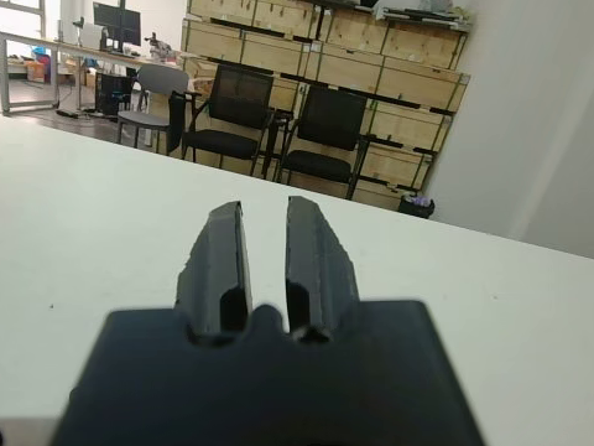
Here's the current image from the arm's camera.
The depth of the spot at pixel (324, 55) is 2.5 m.
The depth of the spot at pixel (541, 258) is 0.6 m.
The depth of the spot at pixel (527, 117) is 2.3 m.
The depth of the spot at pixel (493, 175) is 2.5 m.
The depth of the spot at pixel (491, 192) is 2.5 m.
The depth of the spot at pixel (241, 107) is 2.5 m.
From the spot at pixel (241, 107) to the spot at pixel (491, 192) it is 1.7 m.
